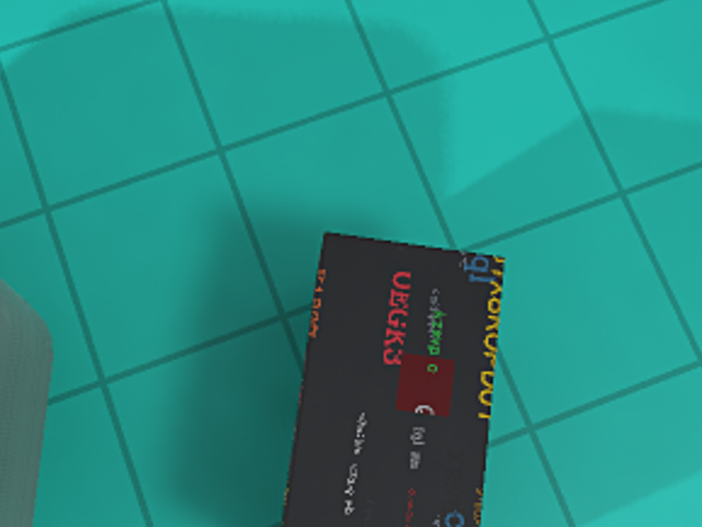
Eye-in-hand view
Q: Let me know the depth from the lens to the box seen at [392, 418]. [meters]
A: 0.246 m.
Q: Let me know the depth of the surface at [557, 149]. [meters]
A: 0.324 m.
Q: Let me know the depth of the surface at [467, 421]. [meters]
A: 0.247 m.
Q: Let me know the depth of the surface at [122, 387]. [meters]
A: 0.297 m.
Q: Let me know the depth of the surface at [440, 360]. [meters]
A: 0.250 m.
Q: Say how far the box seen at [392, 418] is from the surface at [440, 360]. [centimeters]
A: 1.8 cm.
